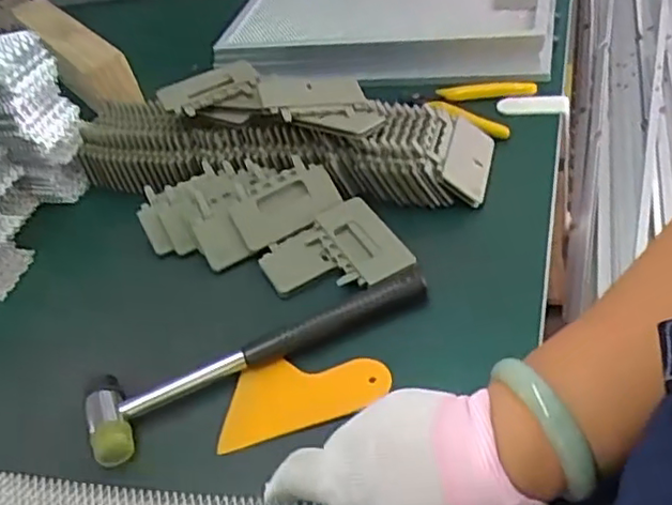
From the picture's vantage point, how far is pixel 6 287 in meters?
0.559

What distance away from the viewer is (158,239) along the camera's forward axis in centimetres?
54.6

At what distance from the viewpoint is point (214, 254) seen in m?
0.527

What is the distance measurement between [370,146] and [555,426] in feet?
0.945

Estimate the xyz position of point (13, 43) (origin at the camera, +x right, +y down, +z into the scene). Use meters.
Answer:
(-0.275, -0.178, 0.581)

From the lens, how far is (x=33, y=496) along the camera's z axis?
390 mm

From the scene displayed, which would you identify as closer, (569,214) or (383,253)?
(383,253)

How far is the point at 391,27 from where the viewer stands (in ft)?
3.021

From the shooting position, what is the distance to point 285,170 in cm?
54.1

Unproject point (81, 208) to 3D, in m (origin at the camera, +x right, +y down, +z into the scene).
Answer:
(-0.235, -0.041, 0.630)

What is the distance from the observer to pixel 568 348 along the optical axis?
0.332m

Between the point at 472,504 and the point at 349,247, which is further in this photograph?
the point at 349,247

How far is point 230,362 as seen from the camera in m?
0.441

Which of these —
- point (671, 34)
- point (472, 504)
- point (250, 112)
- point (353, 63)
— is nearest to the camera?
point (472, 504)

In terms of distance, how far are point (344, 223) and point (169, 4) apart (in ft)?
2.310

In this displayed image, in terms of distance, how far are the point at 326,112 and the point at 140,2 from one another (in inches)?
26.75

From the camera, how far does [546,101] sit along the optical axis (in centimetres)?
61.1

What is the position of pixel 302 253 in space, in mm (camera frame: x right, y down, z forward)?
(-26, 0, 518)

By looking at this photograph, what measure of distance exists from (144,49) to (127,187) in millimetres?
623

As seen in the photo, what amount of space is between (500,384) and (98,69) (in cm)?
54.0

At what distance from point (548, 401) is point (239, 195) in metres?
0.298

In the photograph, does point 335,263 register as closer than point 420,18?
Yes

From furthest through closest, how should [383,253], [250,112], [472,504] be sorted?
[250,112]
[383,253]
[472,504]
